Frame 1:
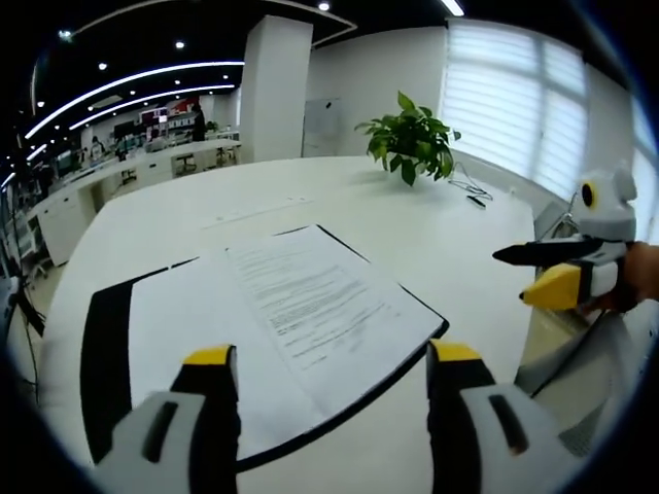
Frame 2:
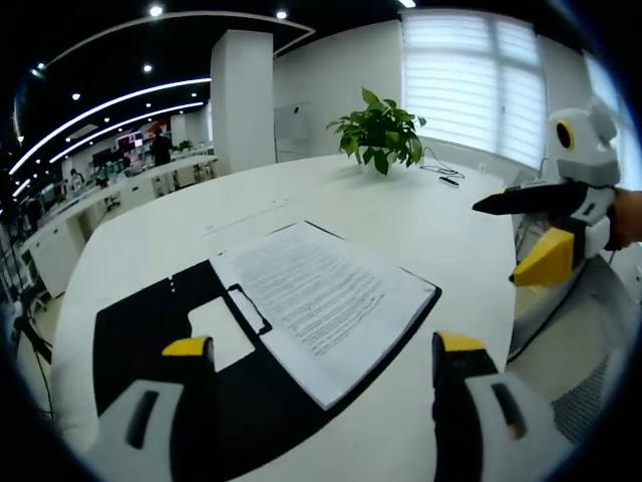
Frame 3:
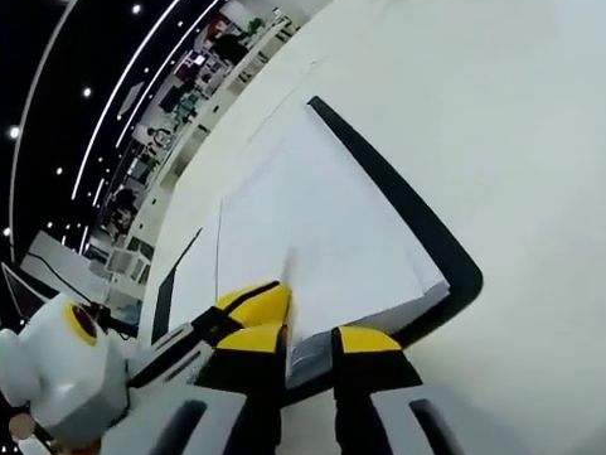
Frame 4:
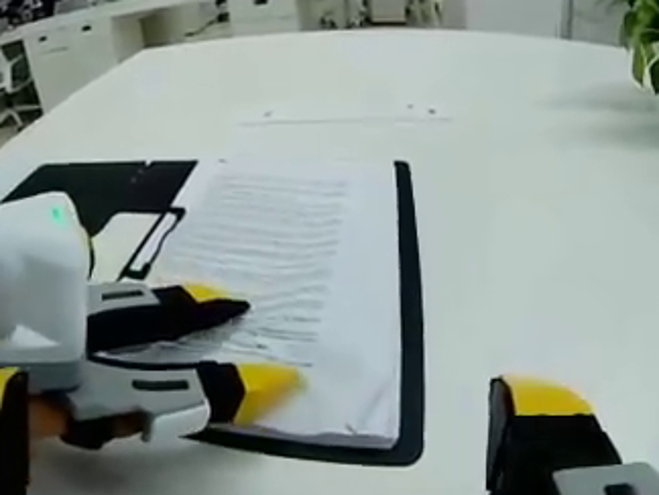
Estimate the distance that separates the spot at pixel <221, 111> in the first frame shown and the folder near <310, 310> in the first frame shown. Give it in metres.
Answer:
7.428 m
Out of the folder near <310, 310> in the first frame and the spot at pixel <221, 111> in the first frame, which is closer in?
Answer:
the folder near <310, 310> in the first frame
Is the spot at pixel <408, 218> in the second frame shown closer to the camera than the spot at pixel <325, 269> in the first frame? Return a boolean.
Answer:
false
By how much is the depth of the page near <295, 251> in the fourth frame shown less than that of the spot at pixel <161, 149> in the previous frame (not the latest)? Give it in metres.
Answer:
4.691 m
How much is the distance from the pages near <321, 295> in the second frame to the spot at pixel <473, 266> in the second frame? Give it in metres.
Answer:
0.278 m
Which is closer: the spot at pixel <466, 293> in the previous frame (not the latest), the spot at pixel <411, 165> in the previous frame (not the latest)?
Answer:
the spot at pixel <466, 293> in the previous frame (not the latest)
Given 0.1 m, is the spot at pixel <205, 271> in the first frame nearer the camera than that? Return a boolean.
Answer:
false
